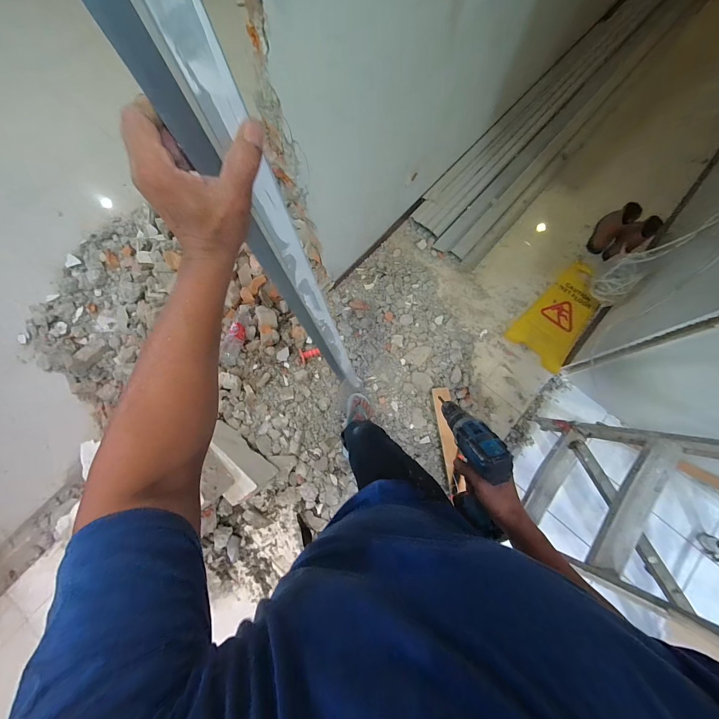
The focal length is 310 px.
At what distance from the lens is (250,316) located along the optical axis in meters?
1.475

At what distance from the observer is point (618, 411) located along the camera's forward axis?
1468mm

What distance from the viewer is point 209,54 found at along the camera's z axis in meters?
0.196

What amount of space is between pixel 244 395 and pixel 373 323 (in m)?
0.690

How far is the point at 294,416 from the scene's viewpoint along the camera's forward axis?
139.6 centimetres

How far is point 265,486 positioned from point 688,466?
1.484 meters

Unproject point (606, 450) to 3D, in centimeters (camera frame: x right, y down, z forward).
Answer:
(110.7, 40.7, 137.8)

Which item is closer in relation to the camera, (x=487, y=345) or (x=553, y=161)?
(x=487, y=345)

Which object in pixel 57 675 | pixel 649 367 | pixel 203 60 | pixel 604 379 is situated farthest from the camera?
pixel 604 379

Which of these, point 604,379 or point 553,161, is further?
point 553,161

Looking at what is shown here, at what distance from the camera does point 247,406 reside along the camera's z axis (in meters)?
1.376

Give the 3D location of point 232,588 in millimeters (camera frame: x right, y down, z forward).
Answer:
(-528, 951, 1276)

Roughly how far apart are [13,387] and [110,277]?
69.5 cm

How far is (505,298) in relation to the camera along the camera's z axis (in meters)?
1.625

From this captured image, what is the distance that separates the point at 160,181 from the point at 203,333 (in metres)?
0.130

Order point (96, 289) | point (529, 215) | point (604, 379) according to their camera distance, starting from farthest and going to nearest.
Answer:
point (529, 215)
point (96, 289)
point (604, 379)

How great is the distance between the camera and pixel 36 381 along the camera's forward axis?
154.0cm

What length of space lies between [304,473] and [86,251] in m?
1.632

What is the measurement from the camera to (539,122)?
6.145ft

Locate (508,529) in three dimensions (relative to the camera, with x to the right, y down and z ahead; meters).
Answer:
(0.230, 0.263, 0.474)

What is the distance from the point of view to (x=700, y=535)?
1.351m

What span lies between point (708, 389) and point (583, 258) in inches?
35.21

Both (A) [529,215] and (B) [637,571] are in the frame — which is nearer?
(B) [637,571]
